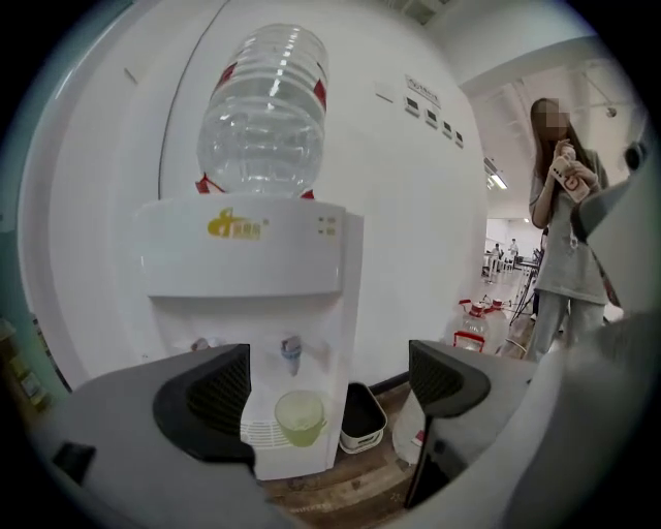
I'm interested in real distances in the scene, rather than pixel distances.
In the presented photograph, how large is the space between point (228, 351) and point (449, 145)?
1.156m

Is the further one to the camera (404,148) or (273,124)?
(404,148)

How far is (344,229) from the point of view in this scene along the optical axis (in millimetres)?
182

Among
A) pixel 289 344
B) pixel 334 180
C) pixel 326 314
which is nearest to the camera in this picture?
pixel 289 344

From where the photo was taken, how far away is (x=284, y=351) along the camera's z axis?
0.555 ft

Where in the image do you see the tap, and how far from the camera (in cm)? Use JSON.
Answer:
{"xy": [291, 353], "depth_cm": 16.9}

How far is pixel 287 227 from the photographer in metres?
0.158

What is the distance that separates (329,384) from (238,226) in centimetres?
29.0

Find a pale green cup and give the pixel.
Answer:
[300,415]

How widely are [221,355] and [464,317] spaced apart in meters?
1.099

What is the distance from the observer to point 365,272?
21.24 inches

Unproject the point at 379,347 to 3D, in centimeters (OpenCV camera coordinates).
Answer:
(21.3, 36.2, 62.1)

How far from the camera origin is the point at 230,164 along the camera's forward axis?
0.190 m

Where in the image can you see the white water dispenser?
[249,269]

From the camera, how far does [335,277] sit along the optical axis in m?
0.186

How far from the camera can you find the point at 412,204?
0.572 meters

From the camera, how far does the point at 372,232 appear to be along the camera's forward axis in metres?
0.528

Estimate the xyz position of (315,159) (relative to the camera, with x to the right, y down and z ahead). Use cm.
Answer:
(-3.0, -20.6, 26.7)

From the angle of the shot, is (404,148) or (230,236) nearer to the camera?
(230,236)

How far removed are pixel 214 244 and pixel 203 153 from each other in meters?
0.181
